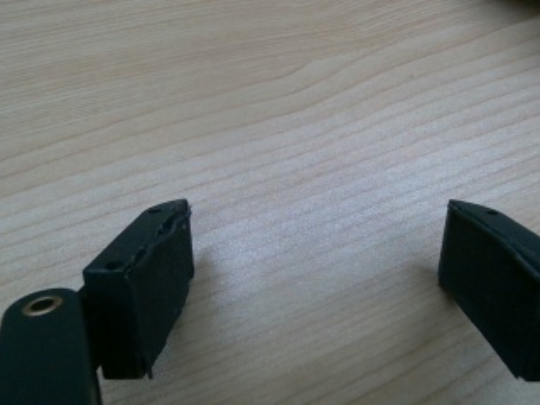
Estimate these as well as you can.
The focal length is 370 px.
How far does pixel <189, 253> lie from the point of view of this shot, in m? 0.089
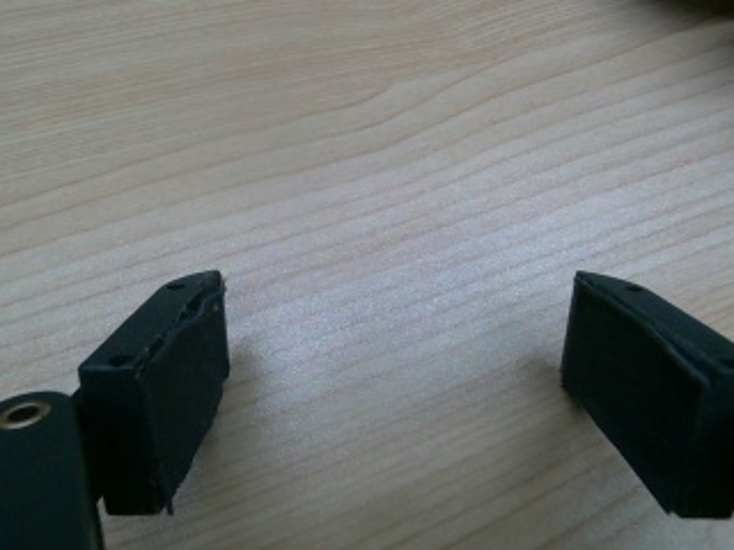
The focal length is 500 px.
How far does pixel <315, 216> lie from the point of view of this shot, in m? 0.127
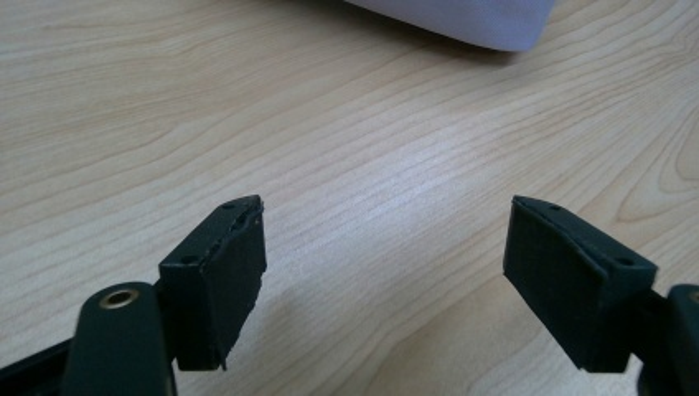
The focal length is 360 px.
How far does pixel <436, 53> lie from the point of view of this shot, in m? 0.197
